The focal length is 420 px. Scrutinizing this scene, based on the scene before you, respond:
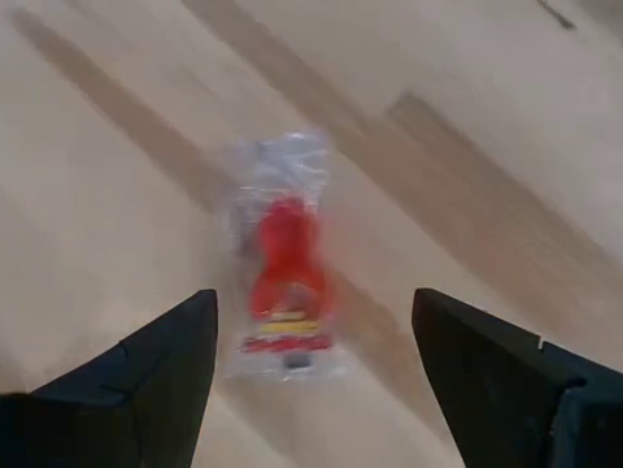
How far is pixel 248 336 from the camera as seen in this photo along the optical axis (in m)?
0.142

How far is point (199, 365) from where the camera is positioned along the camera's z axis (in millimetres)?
87

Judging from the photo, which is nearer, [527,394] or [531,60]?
[527,394]

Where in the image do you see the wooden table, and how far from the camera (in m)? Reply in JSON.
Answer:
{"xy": [17, 195], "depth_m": 0.145}

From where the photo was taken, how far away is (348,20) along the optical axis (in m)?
0.128

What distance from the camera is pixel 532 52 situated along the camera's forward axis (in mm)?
124

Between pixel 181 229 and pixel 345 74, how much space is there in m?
0.073

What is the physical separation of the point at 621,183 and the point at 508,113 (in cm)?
3.7

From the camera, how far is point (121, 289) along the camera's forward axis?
0.476 ft

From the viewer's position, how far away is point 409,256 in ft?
0.440

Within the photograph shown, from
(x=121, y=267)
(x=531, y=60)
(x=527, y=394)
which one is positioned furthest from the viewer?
(x=121, y=267)

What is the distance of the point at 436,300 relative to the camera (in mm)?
99

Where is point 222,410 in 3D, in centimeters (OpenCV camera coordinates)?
(-3.2, 6.2, 14.6)

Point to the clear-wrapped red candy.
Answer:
(287, 274)

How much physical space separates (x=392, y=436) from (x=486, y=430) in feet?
0.232

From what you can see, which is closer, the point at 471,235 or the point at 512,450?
the point at 512,450

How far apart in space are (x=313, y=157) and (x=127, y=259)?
7.3 cm

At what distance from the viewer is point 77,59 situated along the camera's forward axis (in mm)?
137

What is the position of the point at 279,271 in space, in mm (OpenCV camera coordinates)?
(-10, 12, 131)
